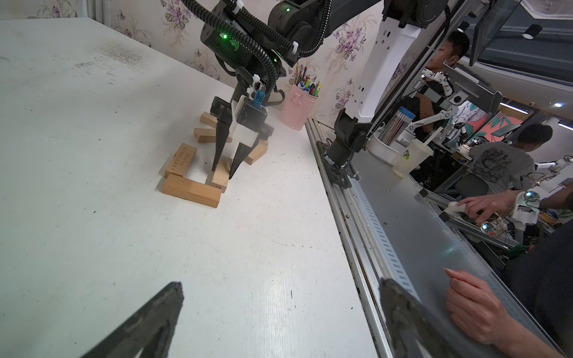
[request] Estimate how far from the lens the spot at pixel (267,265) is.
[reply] Its depth is about 26 centimeters.
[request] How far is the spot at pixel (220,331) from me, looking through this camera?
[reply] Somewhere near 19 centimeters.
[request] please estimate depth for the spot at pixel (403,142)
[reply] Somewhere near 88 centimeters.
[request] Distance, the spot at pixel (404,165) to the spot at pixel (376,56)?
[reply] About 58 centimeters apart.
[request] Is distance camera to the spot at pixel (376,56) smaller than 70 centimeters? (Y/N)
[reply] Y.
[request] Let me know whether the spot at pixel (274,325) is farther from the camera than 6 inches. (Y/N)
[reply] Y.
